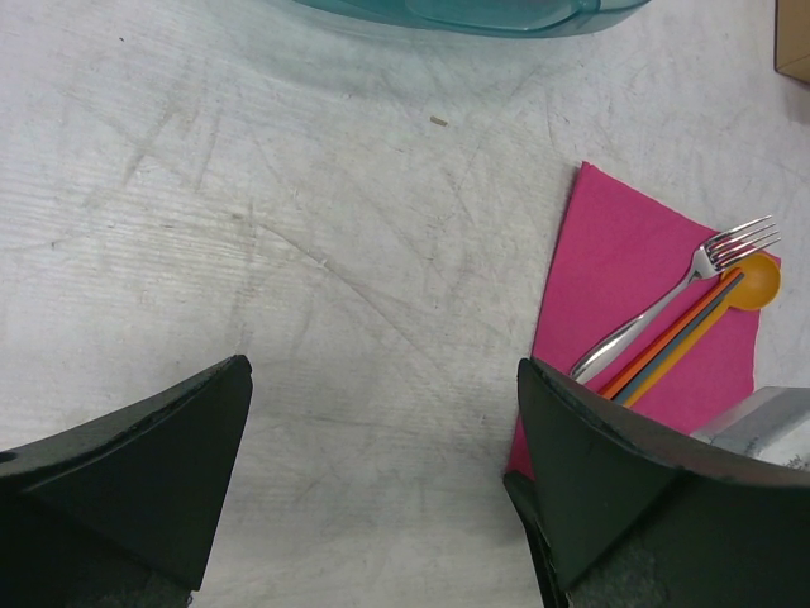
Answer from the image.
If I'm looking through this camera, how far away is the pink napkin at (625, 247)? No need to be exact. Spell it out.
thirty-three centimetres

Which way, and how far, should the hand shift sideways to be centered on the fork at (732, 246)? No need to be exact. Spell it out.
twenty-four centimetres to the right

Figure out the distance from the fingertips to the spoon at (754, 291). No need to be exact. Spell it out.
thirty-four centimetres

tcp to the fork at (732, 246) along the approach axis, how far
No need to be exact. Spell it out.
eighteen centimetres

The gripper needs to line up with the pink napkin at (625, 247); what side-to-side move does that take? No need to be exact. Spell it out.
fifteen centimetres to the right

